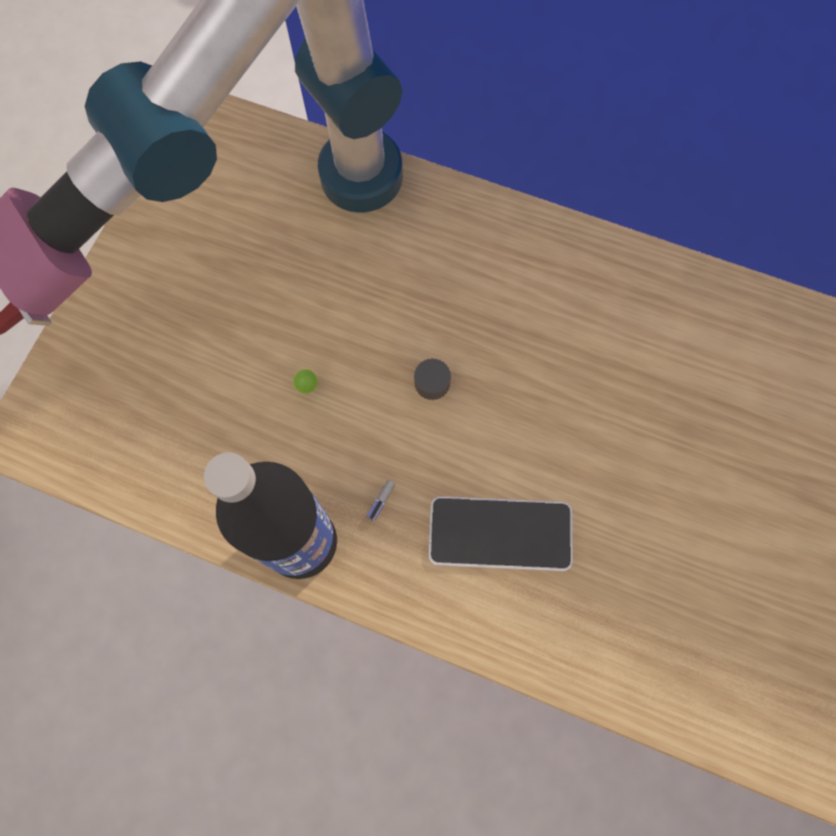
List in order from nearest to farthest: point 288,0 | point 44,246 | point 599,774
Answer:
point 288,0 → point 44,246 → point 599,774

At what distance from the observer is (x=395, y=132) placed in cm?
131.7

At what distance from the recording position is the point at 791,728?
0.730 meters

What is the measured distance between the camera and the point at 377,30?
1112 mm

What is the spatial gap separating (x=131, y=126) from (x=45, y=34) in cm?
197.5

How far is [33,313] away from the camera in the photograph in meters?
0.674

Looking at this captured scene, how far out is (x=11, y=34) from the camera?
217.3 centimetres

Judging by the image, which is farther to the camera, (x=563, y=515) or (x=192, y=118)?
(x=563, y=515)

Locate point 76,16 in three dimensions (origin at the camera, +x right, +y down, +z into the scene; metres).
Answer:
(-0.972, -1.144, 2.190)

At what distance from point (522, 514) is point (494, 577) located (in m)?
0.070

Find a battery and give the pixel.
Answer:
(380, 500)

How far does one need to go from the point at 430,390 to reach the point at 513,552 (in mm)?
187

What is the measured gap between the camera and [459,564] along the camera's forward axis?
77.3 centimetres

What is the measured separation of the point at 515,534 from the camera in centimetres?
78.0

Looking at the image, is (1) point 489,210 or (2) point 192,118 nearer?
(2) point 192,118

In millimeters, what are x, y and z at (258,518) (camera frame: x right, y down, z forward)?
(-117, 74, 563)

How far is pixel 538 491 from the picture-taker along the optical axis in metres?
0.802

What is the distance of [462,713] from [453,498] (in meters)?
0.991

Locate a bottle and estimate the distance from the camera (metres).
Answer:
[271, 516], 0.569 metres
